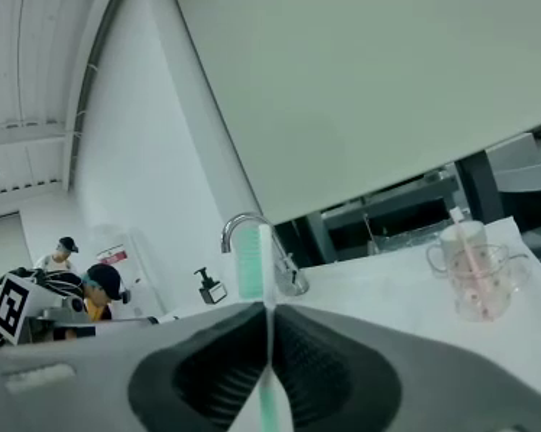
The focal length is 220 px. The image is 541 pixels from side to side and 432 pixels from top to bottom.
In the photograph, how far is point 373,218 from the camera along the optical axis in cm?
118.3

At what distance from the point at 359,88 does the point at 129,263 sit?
1.626 metres

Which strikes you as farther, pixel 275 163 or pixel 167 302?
pixel 167 302

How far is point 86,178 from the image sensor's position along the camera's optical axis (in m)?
2.189

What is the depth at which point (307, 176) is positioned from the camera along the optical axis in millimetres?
736

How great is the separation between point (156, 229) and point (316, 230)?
890mm

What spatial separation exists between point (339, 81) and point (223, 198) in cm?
57.1

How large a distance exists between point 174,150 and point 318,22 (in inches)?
29.11

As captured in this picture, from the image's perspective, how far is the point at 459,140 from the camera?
442 millimetres

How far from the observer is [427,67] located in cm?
43.1

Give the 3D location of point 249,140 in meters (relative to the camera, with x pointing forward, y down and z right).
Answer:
(0.840, -0.302, -0.084)

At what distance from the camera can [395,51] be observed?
0.462m

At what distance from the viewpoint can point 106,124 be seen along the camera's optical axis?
1357mm

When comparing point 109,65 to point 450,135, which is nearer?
point 450,135

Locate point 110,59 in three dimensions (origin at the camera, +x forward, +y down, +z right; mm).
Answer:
(1131, -1113, -1161)

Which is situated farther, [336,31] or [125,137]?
[125,137]

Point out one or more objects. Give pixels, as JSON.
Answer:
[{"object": "green toothbrush", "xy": [250, 262]}]

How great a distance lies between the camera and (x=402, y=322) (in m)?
0.314
